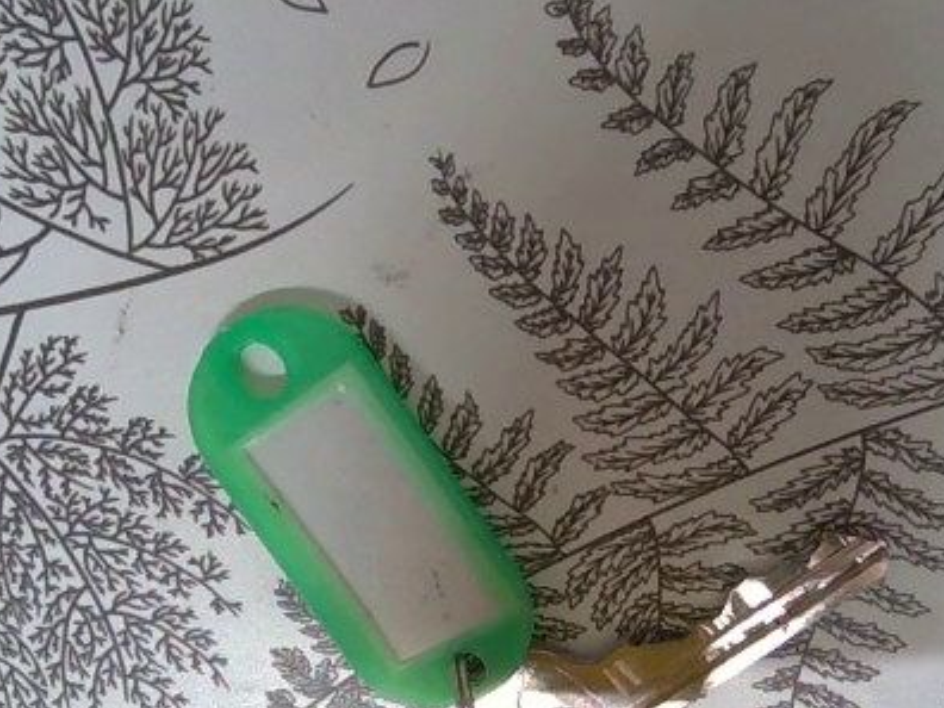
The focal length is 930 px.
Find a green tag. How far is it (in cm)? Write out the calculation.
Position in the image: (308, 439)
Edges: (230, 327), (487, 688)
Apparent span = √((487 − 230)² + (688 − 327)²) = 443 px
True span ≈ 4.9 cm
Distance = focal length × true span / apparent span = 930 × 4.9 / 443 = 10.3 cm
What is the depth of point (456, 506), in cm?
9.9
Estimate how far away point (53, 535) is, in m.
0.109
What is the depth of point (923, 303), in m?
0.089
